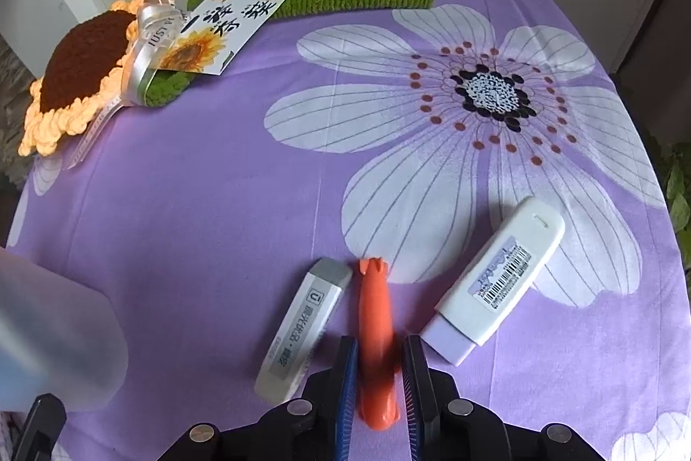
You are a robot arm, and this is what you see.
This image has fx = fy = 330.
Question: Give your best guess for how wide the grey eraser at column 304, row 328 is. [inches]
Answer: 0.6 inches

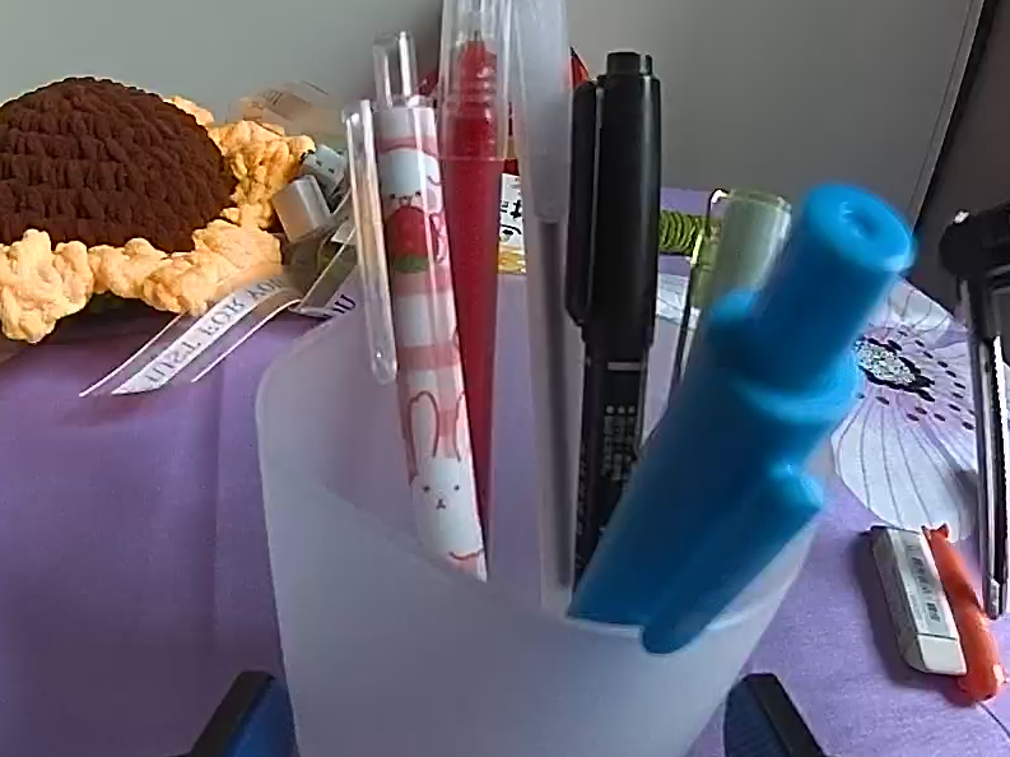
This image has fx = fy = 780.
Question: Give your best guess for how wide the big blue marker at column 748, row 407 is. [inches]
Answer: 0.5 inches

